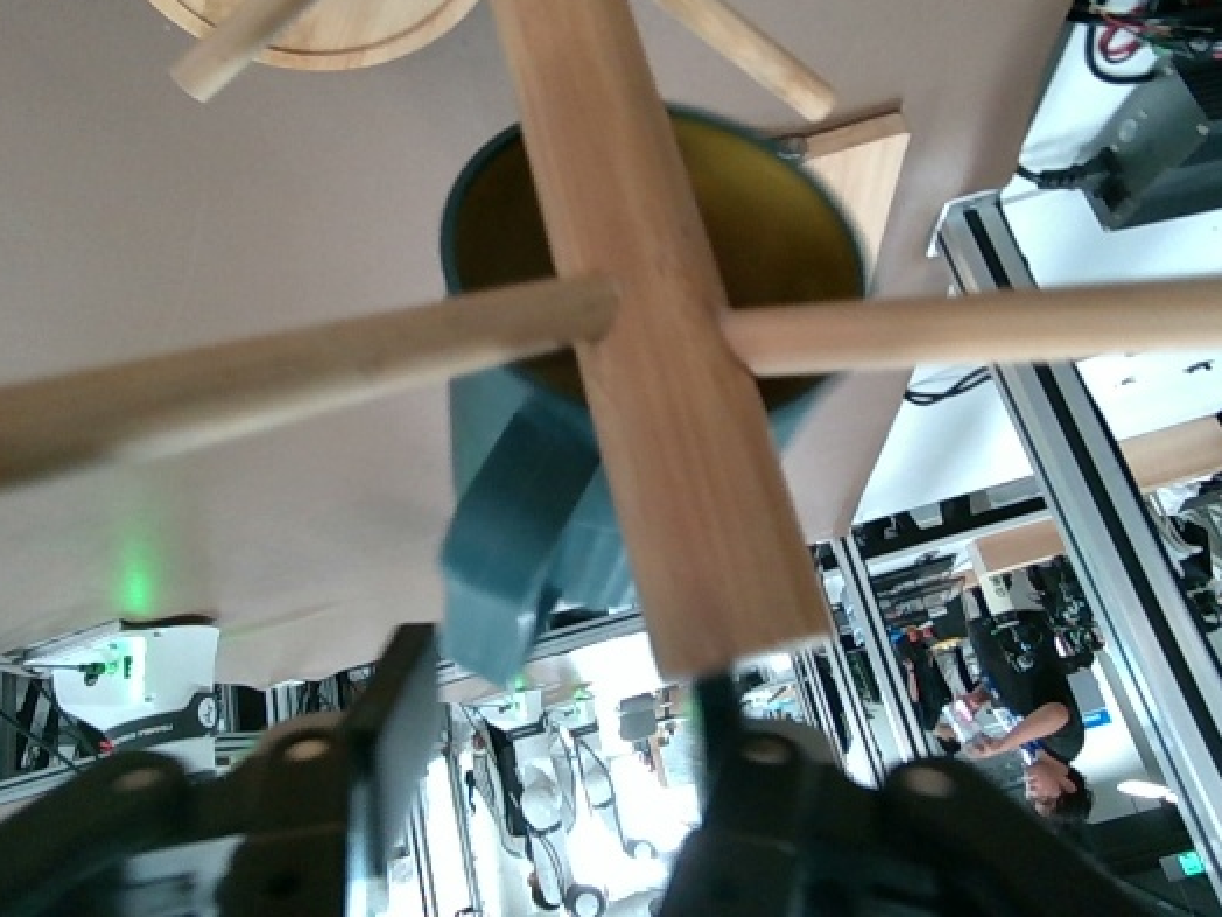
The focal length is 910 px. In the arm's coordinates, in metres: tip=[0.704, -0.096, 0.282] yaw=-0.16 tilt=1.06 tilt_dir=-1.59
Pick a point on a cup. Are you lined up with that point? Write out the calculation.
Cup: at (500, 229)
Where the gripper would land, going straight down: (530, 581)
Offset right in the image ≈ 0.011 m (as if seen from straight overhead; perspective puts the point's pixel left of the landing spot)
Offset up in the image ≈ 0.029 m
Image right, in the arm's axes = (cos(yaw), sin(yaw)) = (cos(-0.16), sin(-0.16)) = (0.987, -0.159)
Image up, in the arm's axes = (-sin(yaw), cos(yaw)) = (0.159, 0.987)
Move = offset right × image right + offset up × image up = 0.011 × (0.987, -0.159) + 0.029 × (0.159, 0.987) = (0.015, 0.027) m
New position = tip + move = (0.704, -0.096) + (0.015, 0.027) = (0.719, -0.069) m
Length of the move = √(0.015² + 0.027²) = 0.031 m
Lined up (within 0.02 m)? 0.031 ≥ 0.02, so no
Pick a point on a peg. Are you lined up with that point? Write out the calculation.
Peg: at (257, 381)
Where the gripper would land, going straight down: (530, 581)
Offset right in the image ≈ -0.018 m
Offset up in the image ≈ 0.091 m
Image right, in the arm's axes = (cos(yaw), sin(yaw)) = (cos(-0.16), sin(-0.16)) = (0.987, -0.159)
Image up, in the arm's axes = (-sin(yaw), cos(yaw)) = (0.159, 0.987)
Move = offset right × image right + offset up × image up = -0.018 × (0.987, -0.159) + 0.091 × (0.159, 0.987) = (-0.003, 0.093) m
New position = tip + move = (0.704, -0.096) + (-0.003, 0.093) = (0.701, -0.003) m
Length of the move = √((-0.003)² + 0.093²) = 0.093 m
Lined up (within 0.02 m)? 0.093 ≥ 0.02, so no
